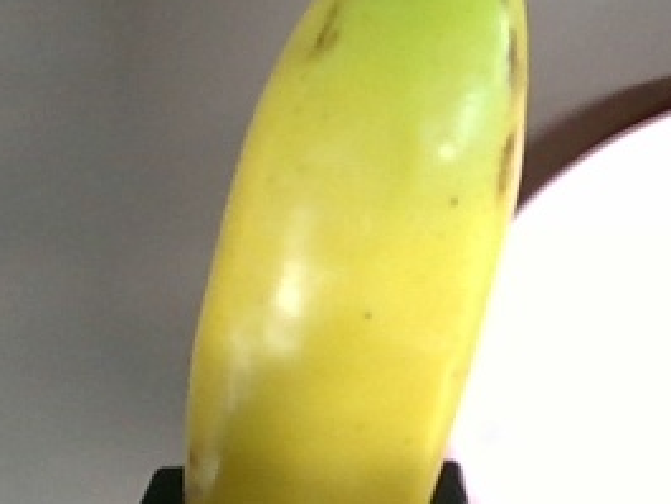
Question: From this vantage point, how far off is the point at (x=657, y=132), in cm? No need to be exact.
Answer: Its depth is about 27 cm.

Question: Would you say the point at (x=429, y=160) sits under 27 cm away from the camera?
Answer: Yes.

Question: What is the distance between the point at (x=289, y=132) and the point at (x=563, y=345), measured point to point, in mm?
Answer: I'd say 214 mm.

